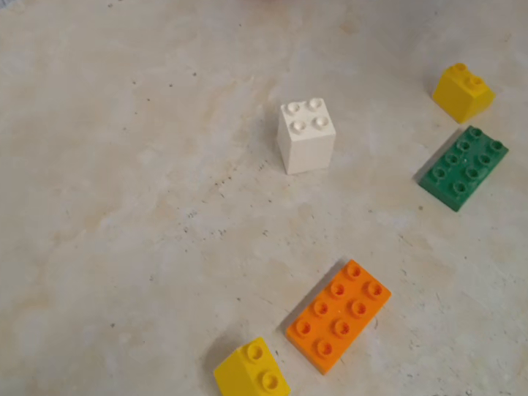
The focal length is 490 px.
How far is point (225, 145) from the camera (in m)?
0.376
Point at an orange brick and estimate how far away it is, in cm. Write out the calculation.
Pixel: (352, 299)
Edge pixels: (304, 354), (371, 276)
Apparent size = sqrt((371 - 304)^2 + (354 - 276)^2) = 103 px
True size ≈ 6.2 cm
Distance = focal length * true size / apparent size = 490 * 6.2 / 103 = 29.5 cm
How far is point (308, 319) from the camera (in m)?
0.293
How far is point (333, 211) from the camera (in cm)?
34.2
